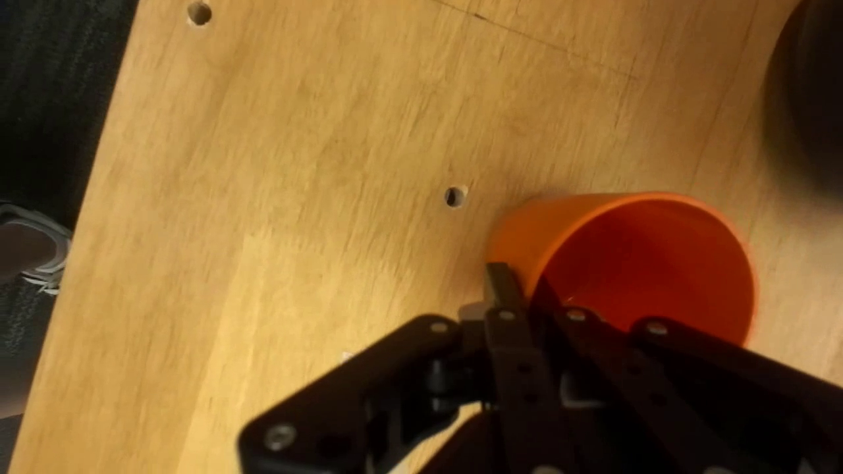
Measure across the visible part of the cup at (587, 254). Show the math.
Physical size ≈ 10.1 cm
Edges: (487, 242), (755, 275)
Size in pixels = sqrt((755 - 487)^2 + (275 - 242)^2) = 270 px
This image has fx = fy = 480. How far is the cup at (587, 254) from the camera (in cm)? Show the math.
Distance from the camera = focal length * physical size / size in pixels = 480 * 10.1 / 270 = 18.0 cm
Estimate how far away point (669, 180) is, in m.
0.238
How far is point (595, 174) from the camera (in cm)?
23.3
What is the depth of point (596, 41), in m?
0.225
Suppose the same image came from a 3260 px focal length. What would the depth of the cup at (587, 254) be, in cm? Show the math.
Distance from the camera = focal length * physical size / size in pixels = 3260 * 10.1 / 270 = 121.9 cm
